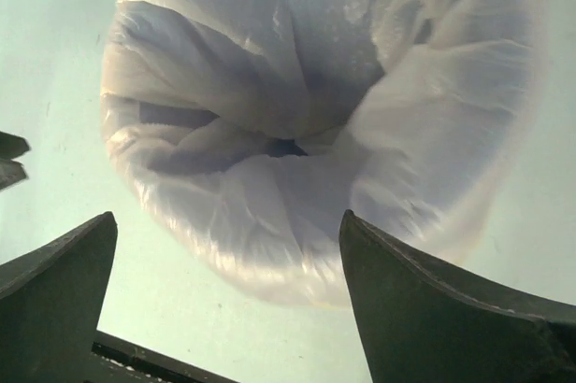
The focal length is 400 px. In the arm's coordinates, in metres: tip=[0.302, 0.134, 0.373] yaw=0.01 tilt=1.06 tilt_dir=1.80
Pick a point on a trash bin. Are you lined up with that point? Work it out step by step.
Trash bin: pixel (324, 78)
Where the gripper would land if lowered vertically: (284, 224)
Gap right in the image ≈ 0.007 m
Gap up in the image ≈ 0.147 m
Image right, in the arm's axes = (cos(yaw), sin(yaw)) = (cos(0.01), sin(0.01)) = (1.000, 0.010)
Image up, in the arm's axes = (-sin(yaw), cos(yaw)) = (-0.010, 1.000)
Move = gap right · image right + gap up · image up = 0.007 · (1.000, 0.010) + 0.147 · (-0.010, 1.000) = (0.006, 0.147) m
New position = tip + move = (0.302, 0.134) + (0.006, 0.147) = (0.308, 0.281) m
Distance to move = √(0.006² + 0.147²) = 0.147 m
Lined up (within 0.02 m)? 0.147 ≥ 0.02, so no
